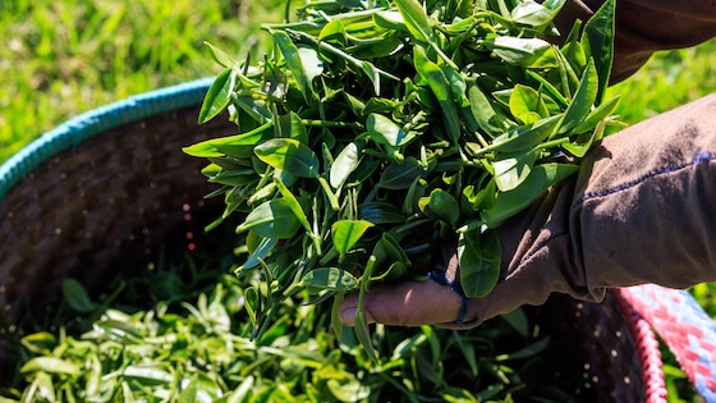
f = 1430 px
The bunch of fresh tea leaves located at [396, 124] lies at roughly 757 millimeters from the camera.
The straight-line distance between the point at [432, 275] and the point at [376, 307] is 35 millimeters.
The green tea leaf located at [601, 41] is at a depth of 778 millimeters.
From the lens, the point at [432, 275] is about 768 millimeters away.
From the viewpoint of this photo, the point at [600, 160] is 757 millimeters away.
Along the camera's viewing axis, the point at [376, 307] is 766 millimeters out.
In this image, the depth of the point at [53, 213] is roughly 998 millimeters.
